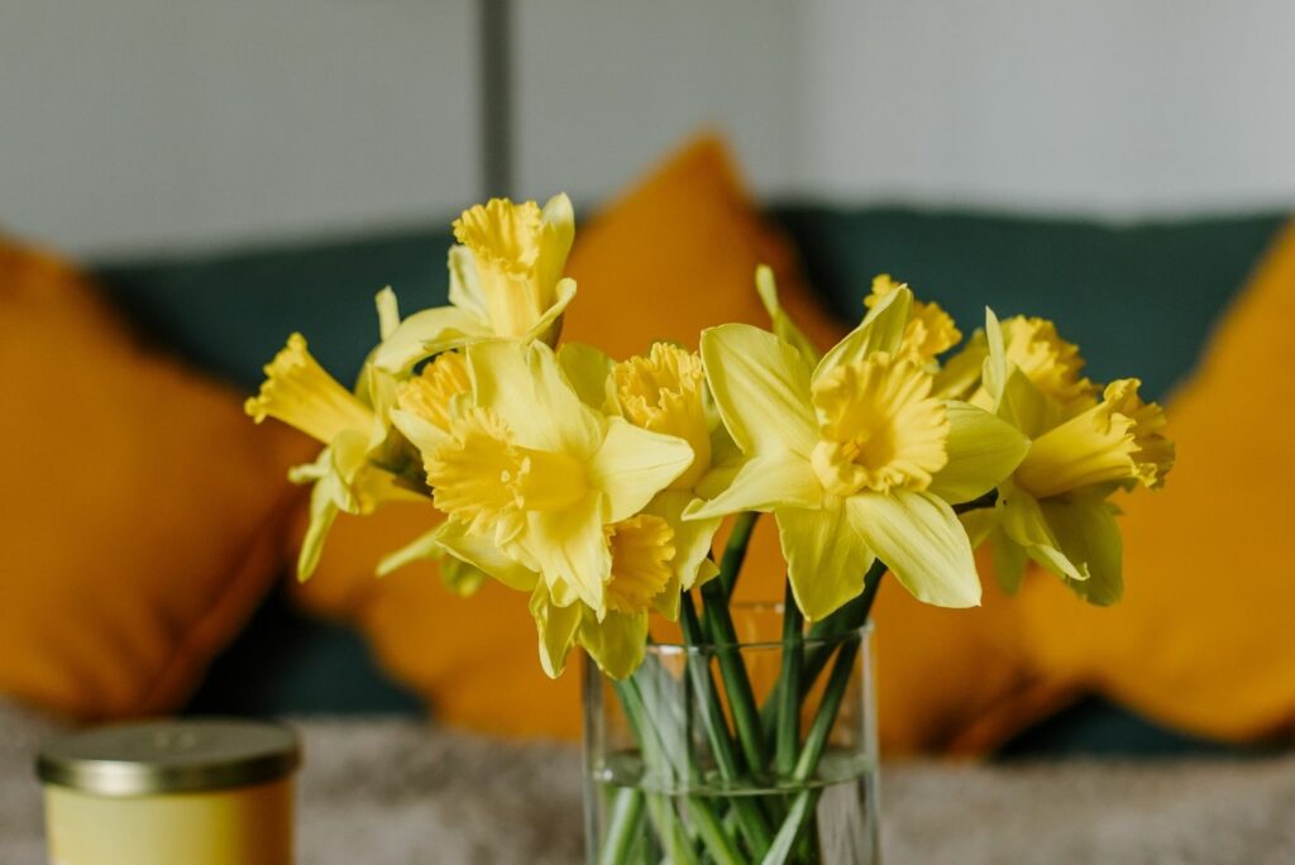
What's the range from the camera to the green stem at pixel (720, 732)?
69.5 centimeters

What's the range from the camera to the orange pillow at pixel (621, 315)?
151.7 centimeters

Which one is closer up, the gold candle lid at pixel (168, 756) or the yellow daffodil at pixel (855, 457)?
The yellow daffodil

